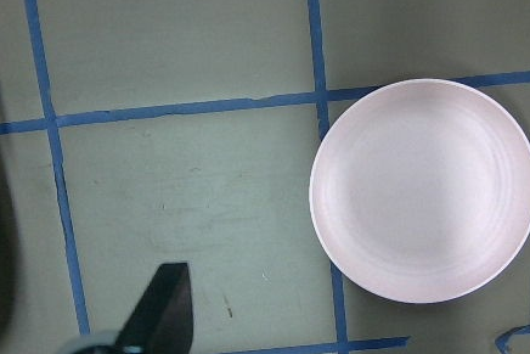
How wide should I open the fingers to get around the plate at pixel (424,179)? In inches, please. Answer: In reality, the plate at pixel (424,179) is 7.6 in wide.
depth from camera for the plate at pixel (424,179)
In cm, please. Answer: In camera coordinates, the plate at pixel (424,179) has a depth of 50.3 cm.
